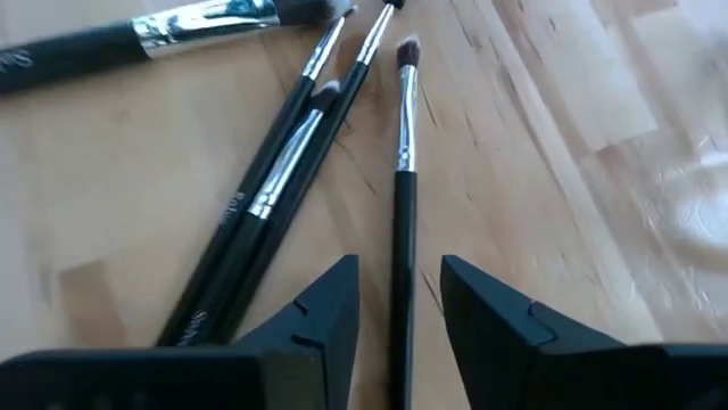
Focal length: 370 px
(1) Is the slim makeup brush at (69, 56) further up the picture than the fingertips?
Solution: yes
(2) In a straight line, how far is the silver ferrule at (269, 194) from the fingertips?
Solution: 4.9 centimetres
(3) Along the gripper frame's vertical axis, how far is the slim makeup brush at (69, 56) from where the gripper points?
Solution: 5.9 centimetres up
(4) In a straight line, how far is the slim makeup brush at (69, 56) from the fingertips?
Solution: 12.5 centimetres
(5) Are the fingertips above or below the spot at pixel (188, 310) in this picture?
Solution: above
